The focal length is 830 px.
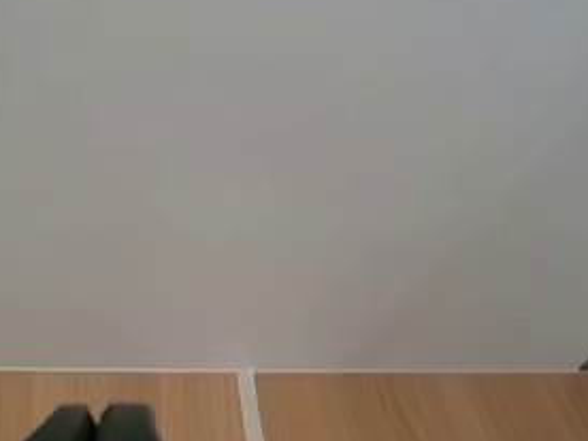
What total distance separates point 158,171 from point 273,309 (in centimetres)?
14.8

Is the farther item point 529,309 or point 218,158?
point 529,309

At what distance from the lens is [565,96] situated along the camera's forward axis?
16.53 inches

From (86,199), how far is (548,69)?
9.27 inches

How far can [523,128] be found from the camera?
43.2cm

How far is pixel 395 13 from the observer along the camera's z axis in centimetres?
36.3

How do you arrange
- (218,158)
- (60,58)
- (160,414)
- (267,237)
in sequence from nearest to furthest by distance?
(60,58) → (218,158) → (267,237) → (160,414)

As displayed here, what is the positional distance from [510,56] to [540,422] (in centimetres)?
31.1

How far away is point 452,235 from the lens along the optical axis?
0.494 metres

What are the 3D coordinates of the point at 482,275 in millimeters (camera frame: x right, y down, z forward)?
(115, 34, 530)

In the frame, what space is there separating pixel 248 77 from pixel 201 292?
0.552 feet

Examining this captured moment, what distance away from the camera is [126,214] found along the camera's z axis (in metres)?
0.435

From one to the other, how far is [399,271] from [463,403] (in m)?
0.142

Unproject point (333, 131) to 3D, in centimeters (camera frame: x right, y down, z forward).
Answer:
(1.8, -4.4, 41.1)

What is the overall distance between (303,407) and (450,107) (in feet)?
0.814

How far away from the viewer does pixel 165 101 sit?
0.379 meters

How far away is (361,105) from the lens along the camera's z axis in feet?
1.318

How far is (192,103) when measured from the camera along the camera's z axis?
0.383m

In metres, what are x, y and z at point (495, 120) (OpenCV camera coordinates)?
(0.099, -0.050, 0.425)

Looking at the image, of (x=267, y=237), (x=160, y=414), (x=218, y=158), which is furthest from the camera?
(x=160, y=414)

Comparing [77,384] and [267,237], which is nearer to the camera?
[267,237]

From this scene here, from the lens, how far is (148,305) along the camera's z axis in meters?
0.502

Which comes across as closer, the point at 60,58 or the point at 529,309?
the point at 60,58
